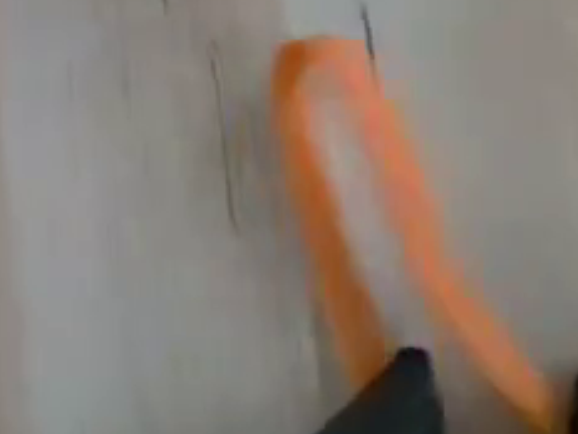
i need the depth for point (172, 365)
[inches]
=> 3.7
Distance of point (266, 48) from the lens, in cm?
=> 10.0
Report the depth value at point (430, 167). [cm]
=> 9.3
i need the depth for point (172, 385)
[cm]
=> 9.3
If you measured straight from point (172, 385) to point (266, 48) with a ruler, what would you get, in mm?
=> 41
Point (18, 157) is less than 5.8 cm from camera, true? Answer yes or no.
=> No
